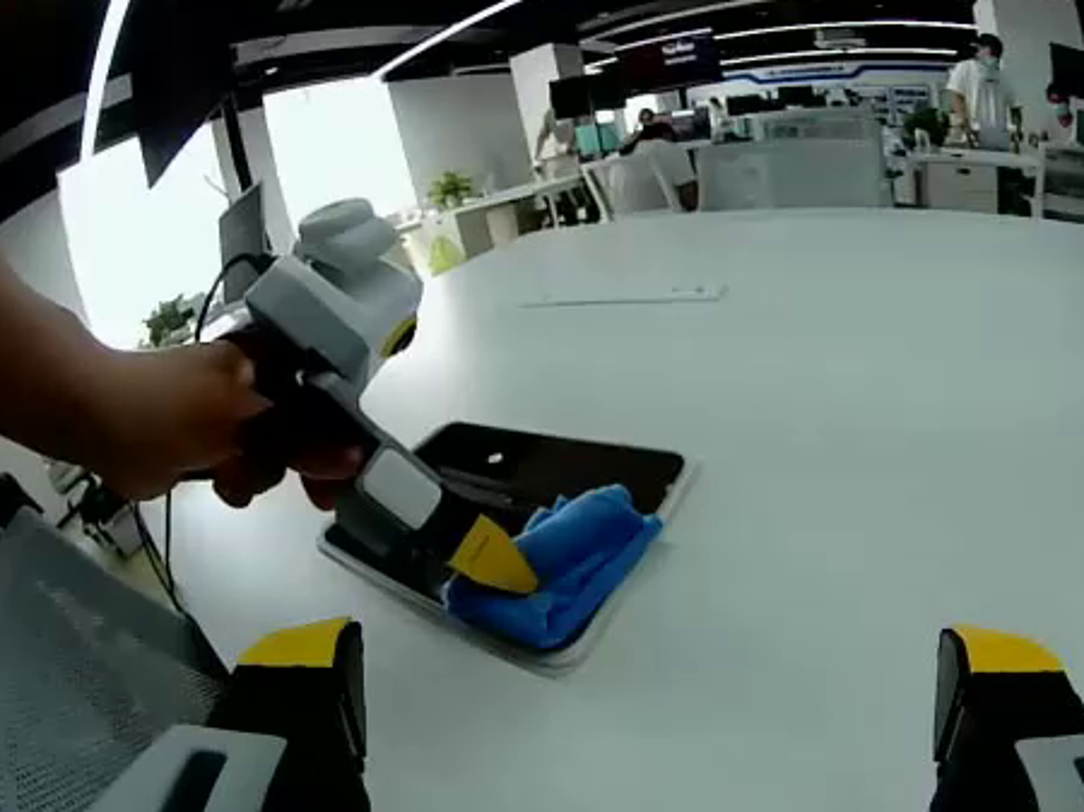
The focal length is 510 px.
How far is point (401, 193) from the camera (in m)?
4.507
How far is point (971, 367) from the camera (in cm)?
33.8
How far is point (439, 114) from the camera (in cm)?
464.3
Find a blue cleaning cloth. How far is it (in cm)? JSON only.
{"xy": [581, 543], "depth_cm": 23.5}
